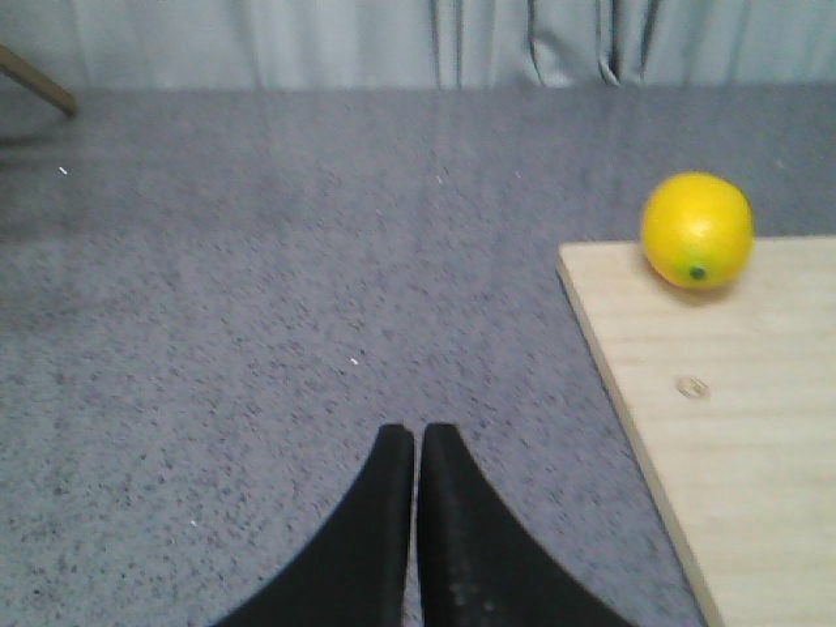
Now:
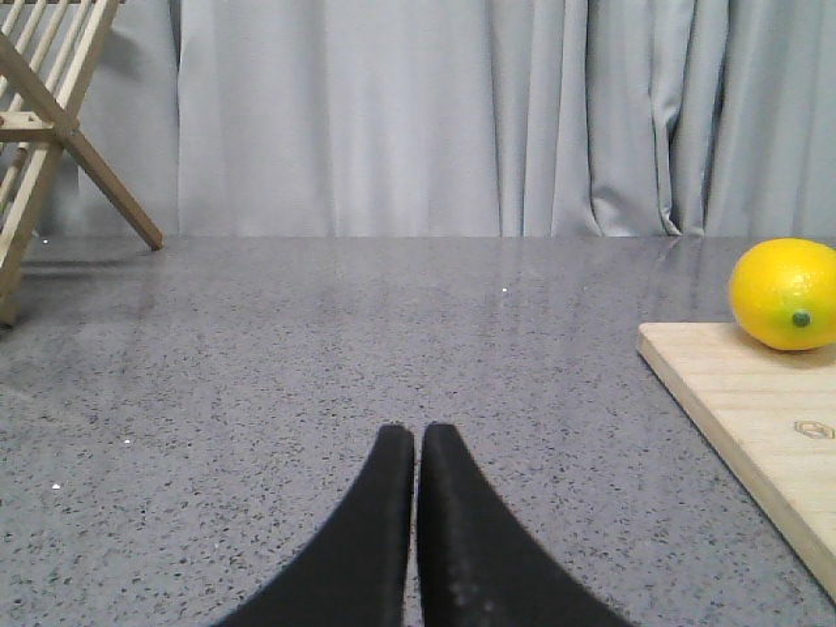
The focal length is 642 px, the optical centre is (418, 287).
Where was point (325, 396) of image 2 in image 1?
[274, 341]
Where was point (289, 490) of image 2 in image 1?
[250, 459]
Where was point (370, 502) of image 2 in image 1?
on the gripper
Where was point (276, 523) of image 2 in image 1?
[243, 497]
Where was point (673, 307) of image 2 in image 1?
[598, 203]
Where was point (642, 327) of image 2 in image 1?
[562, 249]
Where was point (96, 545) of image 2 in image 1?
[91, 529]
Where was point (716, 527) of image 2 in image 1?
[602, 485]
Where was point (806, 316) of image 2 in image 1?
[702, 271]
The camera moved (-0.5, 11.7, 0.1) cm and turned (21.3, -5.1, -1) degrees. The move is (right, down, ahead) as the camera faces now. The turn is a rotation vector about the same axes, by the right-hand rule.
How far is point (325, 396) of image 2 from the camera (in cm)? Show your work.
Same point in image 1: (274, 341)
Lens distortion: small
With the camera's turn undone = (274, 341) rotated by (-21.3, 5.1, 1) degrees = (318, 596)
Parallax in y = 596 - 396 = 200 px
Pixels from centre = 596 - 287 = 309 px
Depth = (focal length * move down - pixels from centre * move ahead) / parallax = (642 * 11.7 - 309 * 0.1) / 200 = (7511.4 - 30.9) / 200 = 7480.5 / 200 = 37.4 cm
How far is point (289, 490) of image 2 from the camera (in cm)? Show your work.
Same point in image 1: (250, 459)
Lens distortion: small
With the camera's turn undone = (250, 459) rotated by (-21.3, 5.1, 1) degrees = (278, 748)
Parallax in y = 748 - 490 = 258 px
Pixels from centre = 748 - 287 = 461 px
Depth = (focal length * move down - pixels from centre * move ahead) / parallax = (642 * 11.7 - 461 * 0.1) / 258 = (7511.4 - 46.1) / 258 = 7465.3 / 258 = 28.9 cm
